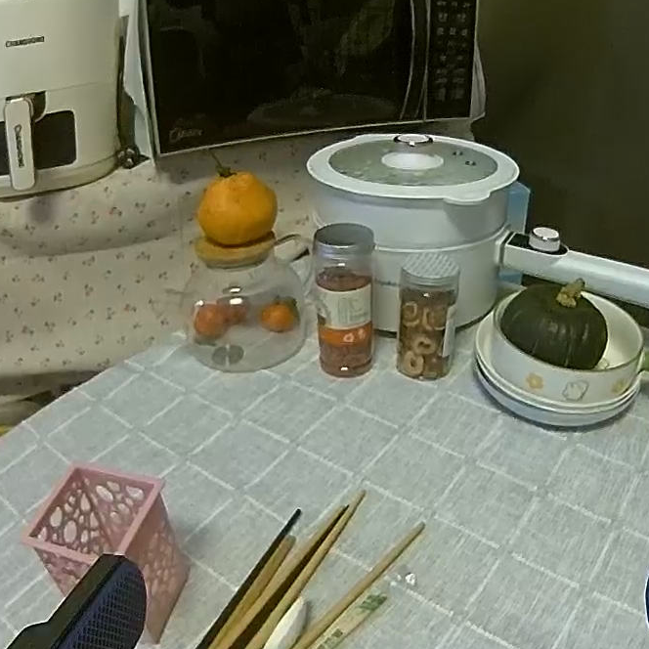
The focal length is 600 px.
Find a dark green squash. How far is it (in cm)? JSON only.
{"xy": [554, 326], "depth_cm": 52.3}
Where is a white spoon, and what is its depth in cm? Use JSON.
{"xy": [294, 622], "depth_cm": 38.8}
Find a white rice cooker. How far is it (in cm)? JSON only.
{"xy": [430, 194], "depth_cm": 55.7}
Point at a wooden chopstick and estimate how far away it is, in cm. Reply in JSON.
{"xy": [278, 546], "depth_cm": 44.2}
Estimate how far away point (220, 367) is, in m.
0.622
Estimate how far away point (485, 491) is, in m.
0.496
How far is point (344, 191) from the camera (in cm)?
57.1
